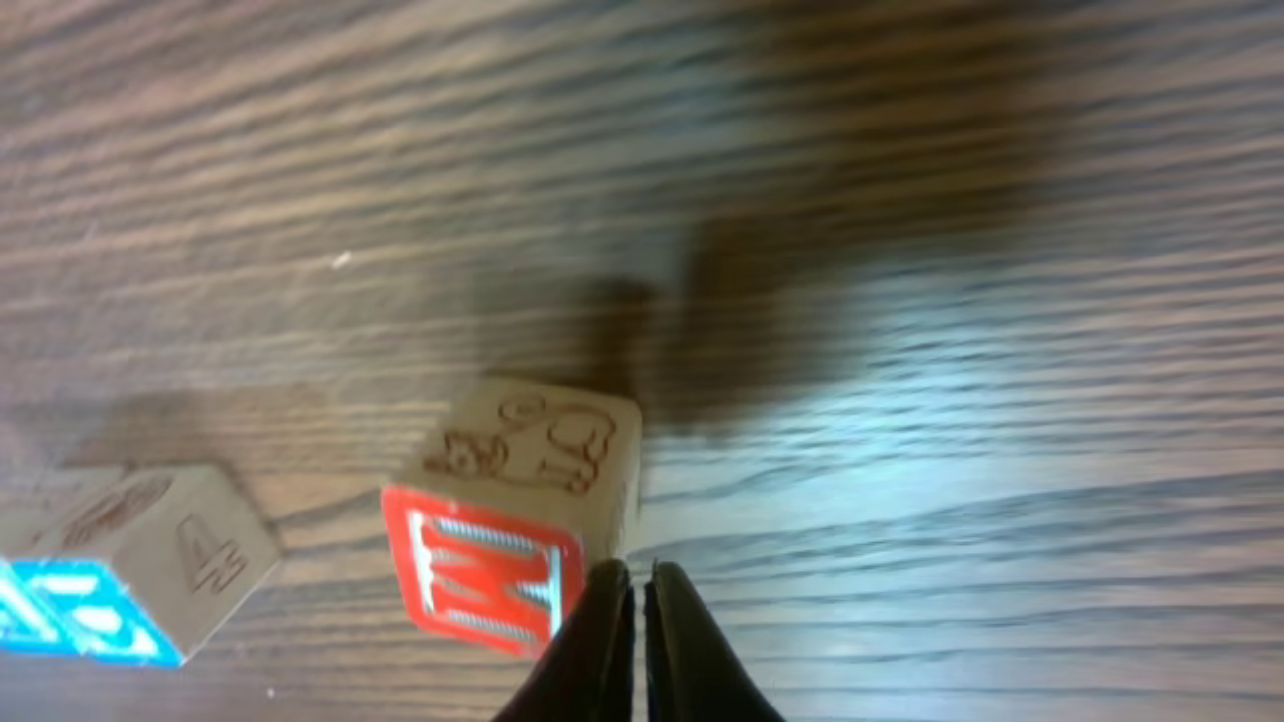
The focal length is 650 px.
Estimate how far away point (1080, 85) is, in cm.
7.2
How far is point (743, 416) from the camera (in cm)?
10.5
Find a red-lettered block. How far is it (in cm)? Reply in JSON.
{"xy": [510, 502], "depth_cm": 8.8}
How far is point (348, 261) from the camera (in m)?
0.11
